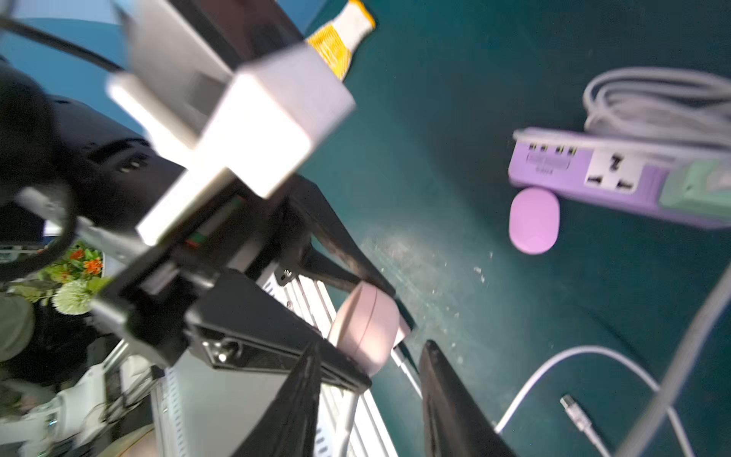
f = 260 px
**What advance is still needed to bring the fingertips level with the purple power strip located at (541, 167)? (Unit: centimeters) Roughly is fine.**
18 cm

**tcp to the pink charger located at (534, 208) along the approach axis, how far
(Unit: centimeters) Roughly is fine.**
17 cm

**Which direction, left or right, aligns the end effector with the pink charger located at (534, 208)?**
right

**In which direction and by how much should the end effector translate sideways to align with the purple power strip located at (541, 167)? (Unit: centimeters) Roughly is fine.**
17 cm right

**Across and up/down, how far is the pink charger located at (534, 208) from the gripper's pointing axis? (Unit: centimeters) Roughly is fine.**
16 cm right and 2 cm down

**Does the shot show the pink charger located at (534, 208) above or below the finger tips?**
above

